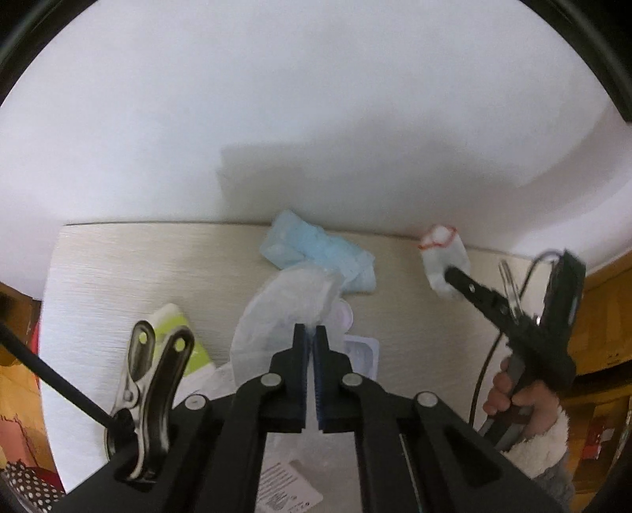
Given point (155, 88) and point (464, 320), the farther one from the lens is point (464, 320).
The camera sees point (105, 243) at a depth of 32.7 centimeters.
Looking through the camera, point (254, 109) is about 23.6 centimeters away.
The depth of point (157, 149) is 26.3 centimeters.
